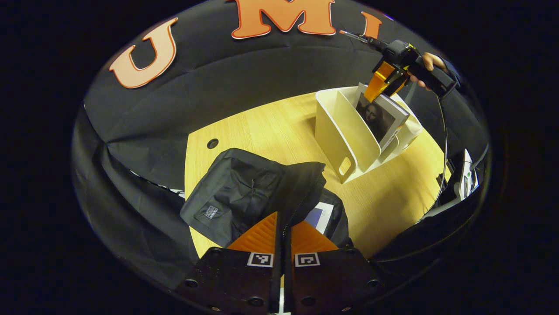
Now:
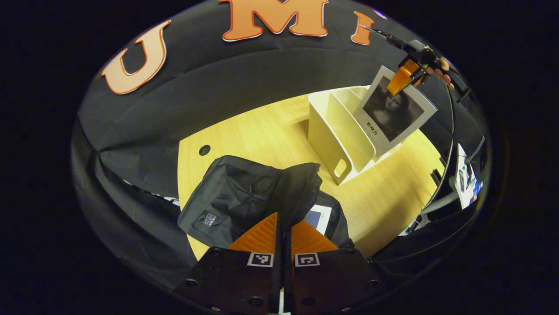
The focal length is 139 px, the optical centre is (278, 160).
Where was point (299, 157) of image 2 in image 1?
[305, 154]
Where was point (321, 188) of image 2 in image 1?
[325, 186]
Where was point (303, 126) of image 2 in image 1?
[310, 123]
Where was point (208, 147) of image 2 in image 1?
[216, 140]
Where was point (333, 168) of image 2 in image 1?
[338, 166]
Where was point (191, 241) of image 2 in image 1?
[193, 233]
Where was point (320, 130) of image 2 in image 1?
[326, 128]
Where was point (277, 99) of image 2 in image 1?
[286, 96]
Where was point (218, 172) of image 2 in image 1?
[223, 165]
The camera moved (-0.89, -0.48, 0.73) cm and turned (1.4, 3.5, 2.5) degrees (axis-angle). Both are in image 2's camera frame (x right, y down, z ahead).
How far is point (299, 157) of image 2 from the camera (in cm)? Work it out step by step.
In image 1: (305, 154)
Lens distortion: small
Without the rotation = (305, 154) rotated by (-1.4, -3.5, -2.5) degrees = (296, 156)
Shift in x = 296 - 299 = -3 px, too small to triangulate
Depth by eye ≈ 45.5 cm
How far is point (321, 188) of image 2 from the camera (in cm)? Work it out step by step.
In image 1: (325, 186)
Lens distortion: small
Without the rotation = (325, 186) rotated by (-1.4, -3.5, -2.5) degrees = (317, 187)
Shift in x = 317 - 321 = -4 px, too small to triangulate
Depth by eye ≈ 39.2 cm
